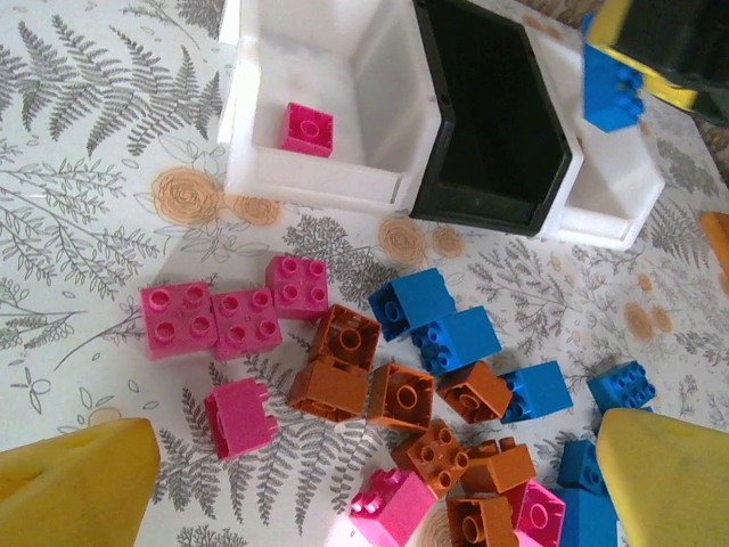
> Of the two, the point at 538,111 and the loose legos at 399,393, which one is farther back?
The point at 538,111 is further.
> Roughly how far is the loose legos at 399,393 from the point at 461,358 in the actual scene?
43 mm
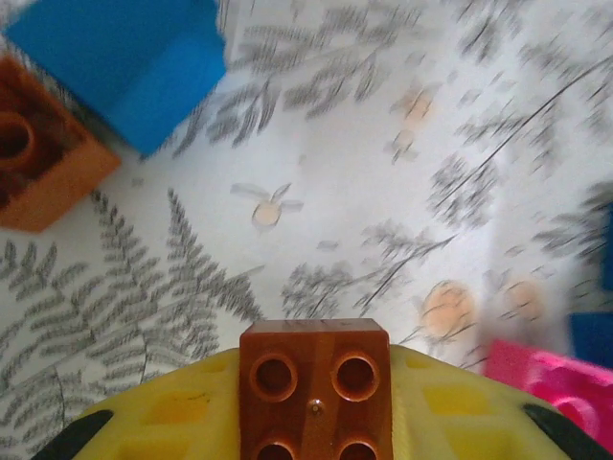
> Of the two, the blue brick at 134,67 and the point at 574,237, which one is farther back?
The point at 574,237 is further.
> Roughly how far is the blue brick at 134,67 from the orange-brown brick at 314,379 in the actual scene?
81 mm
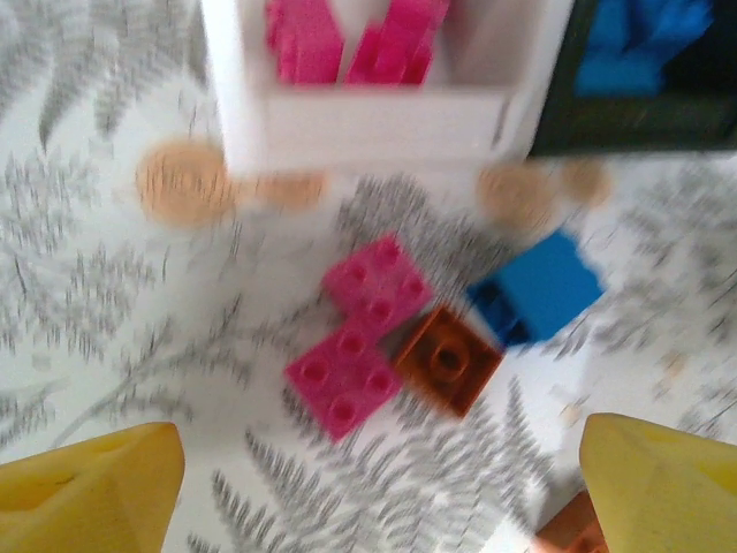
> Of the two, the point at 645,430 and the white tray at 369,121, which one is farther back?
The white tray at 369,121 is further.
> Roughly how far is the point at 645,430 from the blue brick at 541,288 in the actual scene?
94 mm
